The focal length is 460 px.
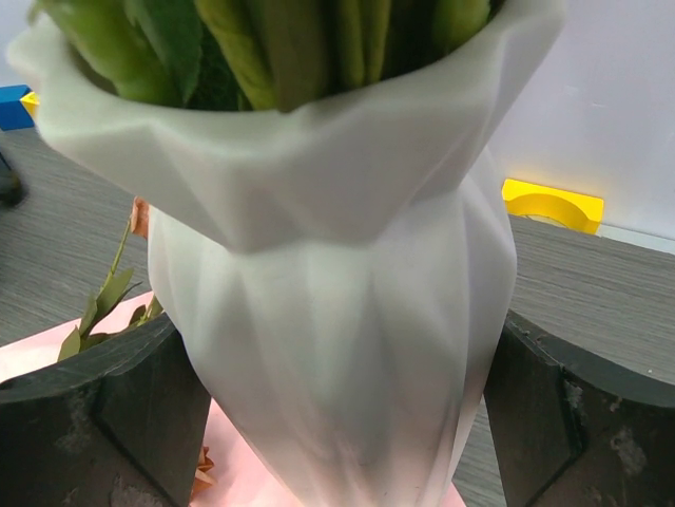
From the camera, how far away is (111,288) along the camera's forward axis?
263 millimetres

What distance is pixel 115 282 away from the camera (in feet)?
0.872

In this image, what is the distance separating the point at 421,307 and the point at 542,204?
320 mm

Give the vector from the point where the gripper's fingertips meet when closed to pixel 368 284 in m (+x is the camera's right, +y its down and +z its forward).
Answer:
(0.001, -0.013, -0.082)

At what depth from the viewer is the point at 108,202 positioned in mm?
406

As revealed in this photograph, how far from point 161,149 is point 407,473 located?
86mm

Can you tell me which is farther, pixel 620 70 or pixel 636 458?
pixel 620 70

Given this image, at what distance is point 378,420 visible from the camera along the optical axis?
0.276 ft

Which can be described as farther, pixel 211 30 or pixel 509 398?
pixel 509 398

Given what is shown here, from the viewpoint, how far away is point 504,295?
3.54 inches

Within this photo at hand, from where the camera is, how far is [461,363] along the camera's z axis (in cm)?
8.2

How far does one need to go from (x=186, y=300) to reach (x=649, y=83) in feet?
1.010

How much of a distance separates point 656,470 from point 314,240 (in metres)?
0.056

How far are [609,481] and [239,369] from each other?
64 millimetres

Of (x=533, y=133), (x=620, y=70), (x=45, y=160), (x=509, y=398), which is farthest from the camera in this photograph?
(x=45, y=160)

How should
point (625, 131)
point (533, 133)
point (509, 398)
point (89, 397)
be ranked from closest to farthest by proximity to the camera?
point (89, 397) → point (509, 398) → point (625, 131) → point (533, 133)

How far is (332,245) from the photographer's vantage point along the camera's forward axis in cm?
6.6

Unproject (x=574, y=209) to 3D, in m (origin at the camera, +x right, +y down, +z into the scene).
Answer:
(0.181, -0.033, 0.339)

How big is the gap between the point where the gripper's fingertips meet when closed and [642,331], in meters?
0.227

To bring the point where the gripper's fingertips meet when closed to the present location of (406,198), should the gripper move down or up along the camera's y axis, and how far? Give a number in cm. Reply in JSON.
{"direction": "up", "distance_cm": 2.5}

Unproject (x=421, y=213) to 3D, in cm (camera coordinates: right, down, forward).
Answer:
(1.3, -0.6, 6.8)

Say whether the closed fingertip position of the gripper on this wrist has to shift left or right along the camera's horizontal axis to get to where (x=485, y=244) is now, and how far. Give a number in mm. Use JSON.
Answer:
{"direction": "right", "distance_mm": 23}

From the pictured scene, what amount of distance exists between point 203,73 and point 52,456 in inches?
2.26

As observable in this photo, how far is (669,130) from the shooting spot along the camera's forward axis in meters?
0.282

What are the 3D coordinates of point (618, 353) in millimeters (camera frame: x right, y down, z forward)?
(171, 61, 267)

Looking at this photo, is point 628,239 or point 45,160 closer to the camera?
point 628,239

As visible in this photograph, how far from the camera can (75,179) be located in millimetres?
432
